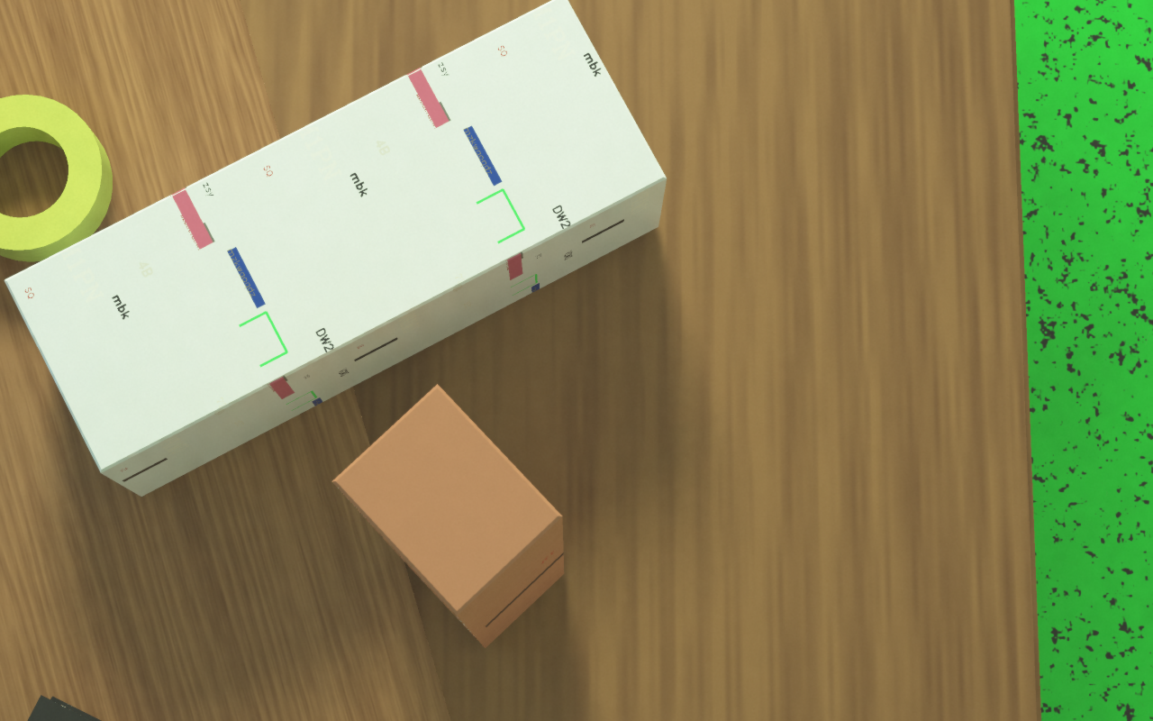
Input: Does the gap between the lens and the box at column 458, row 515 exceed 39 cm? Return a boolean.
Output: True
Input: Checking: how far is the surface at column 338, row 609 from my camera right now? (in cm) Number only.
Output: 77.7
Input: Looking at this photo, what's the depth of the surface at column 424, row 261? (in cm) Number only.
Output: 72.5
